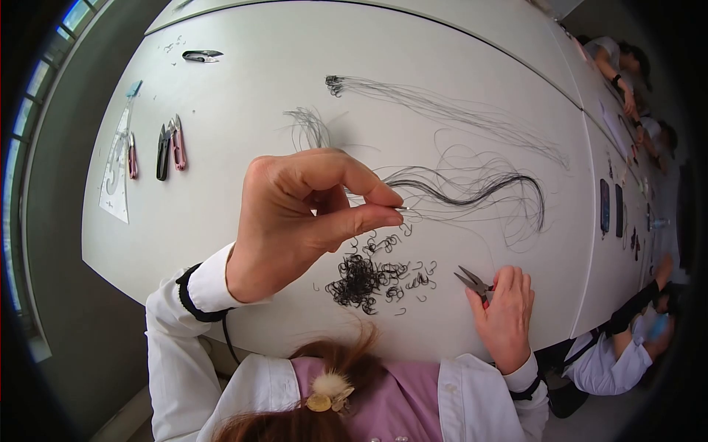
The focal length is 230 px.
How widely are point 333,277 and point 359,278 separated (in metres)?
0.030

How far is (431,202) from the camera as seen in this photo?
0.273m

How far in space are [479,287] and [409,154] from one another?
7.81 inches

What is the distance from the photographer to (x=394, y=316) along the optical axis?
26.7 centimetres

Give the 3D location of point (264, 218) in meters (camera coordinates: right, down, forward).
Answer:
(-0.043, 0.001, 0.109)

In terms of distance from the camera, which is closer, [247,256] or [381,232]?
[247,256]

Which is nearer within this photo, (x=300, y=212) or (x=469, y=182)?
(x=300, y=212)

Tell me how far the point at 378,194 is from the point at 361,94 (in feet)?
0.698

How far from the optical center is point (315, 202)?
147mm

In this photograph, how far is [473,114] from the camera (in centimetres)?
28.5

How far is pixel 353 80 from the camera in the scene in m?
0.273

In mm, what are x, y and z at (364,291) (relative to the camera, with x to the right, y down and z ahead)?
(17, 89, 262)

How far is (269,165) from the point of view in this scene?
0.339 feet

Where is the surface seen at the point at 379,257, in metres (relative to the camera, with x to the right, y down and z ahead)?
(0.035, 0.048, 0.266)

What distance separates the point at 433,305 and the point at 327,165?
24.9cm

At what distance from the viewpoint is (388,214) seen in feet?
0.416

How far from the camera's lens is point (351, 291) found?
0.260 meters

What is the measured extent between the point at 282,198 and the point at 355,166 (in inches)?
1.56

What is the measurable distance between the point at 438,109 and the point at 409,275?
9.12 inches

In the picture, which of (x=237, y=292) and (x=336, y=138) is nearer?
(x=237, y=292)

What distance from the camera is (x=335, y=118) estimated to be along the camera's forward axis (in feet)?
0.883
